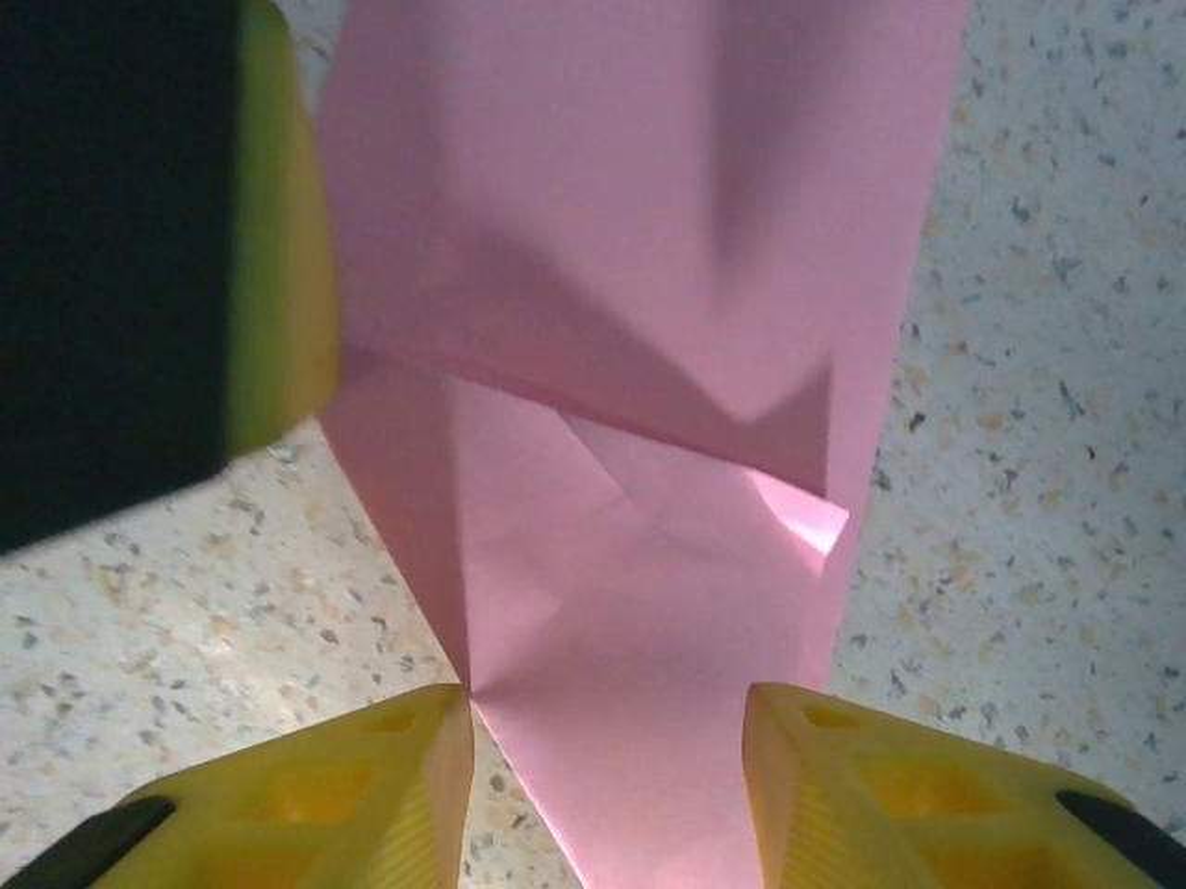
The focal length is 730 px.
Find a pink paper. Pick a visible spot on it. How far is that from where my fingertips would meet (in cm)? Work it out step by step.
Where the fingertips would meet: pixel (606, 721), depth ≈ 9.3 cm
Pink paper: pixel (627, 221), depth ≈ 12.6 cm
Ahead = object depth - fingertip depth = 12.6 - 9.3 = 3.3 cm
Right of the fingertips ≈ 0.4 cm
Down from the fingertips ≈ -7.5 cm
Total distance = √(ahead² + right² + down²) = √(3.3² + 0.4² + (-7.5)²) = 8.2 cm
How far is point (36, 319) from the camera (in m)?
0.038
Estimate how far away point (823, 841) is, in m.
0.063
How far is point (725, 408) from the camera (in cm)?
12.3
